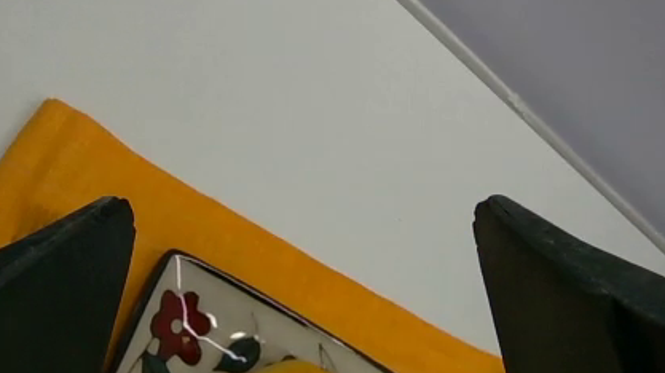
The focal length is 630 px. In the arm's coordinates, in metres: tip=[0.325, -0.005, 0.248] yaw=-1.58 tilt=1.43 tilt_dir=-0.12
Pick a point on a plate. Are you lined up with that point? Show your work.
Plate: at (208, 330)
Spot straight below the gripper: (30, 351)
Offset right in the picture: about 0.093 m
Offset up in the picture: about 0.022 m
Picture right, in the arm's axes = (cos(yaw), sin(yaw)) = (cos(-1.58), sin(-1.58)) = (-0.009, -1.000)
Picture up, in the arm's axes = (-sin(yaw), cos(yaw)) = (1.000, -0.009)
Move = offset right * picture right + offset up * picture up = 0.093 * (-0.009, -1.000) + 0.022 * (1.000, -0.009) = (0.021, -0.093) m
Goal = tip + move = (0.325, -0.005) + (0.021, -0.093) = (0.346, -0.098) m
Distance to move = sqrt(0.021^2 + (-0.093)^2) = 0.095 m
Lined up (within 0.02 m)? 0.095 >= 0.02, so no
